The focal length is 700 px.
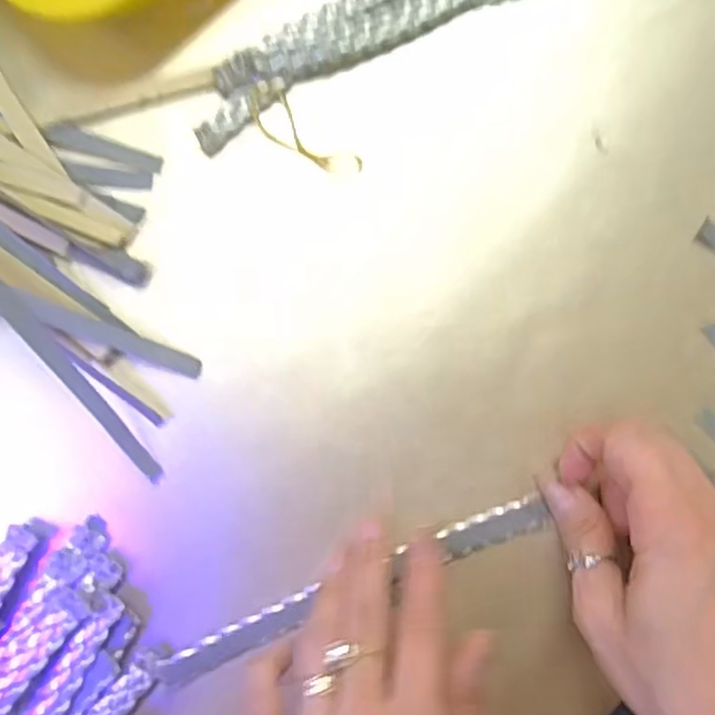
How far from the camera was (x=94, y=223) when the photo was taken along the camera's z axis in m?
0.296

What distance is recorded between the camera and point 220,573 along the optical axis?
0.967 feet

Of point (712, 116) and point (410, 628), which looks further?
point (712, 116)

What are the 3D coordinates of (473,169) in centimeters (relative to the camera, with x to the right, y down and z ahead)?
(5.2, -8.4, 31.2)

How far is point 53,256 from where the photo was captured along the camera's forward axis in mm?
295

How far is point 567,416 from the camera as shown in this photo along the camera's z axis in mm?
305

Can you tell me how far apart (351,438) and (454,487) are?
4.9 cm

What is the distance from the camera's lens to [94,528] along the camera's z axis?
0.952 ft

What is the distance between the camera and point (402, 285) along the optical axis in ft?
1.010

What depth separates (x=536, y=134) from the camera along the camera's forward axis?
31.5cm

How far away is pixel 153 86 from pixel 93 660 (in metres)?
0.240

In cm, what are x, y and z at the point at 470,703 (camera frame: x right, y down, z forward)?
(4.3, 13.2, 26.6)

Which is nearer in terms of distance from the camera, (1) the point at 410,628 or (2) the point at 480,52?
(1) the point at 410,628

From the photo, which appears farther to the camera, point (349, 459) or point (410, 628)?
point (349, 459)

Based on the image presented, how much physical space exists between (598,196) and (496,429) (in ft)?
0.373

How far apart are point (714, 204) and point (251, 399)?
224 mm

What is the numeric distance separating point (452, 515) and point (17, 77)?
0.266m

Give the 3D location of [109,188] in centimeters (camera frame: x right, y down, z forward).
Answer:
(-10.7, -7.3, 30.2)

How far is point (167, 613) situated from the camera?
29.1 cm

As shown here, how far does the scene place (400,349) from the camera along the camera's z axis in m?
0.306

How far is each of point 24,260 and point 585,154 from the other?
0.246m
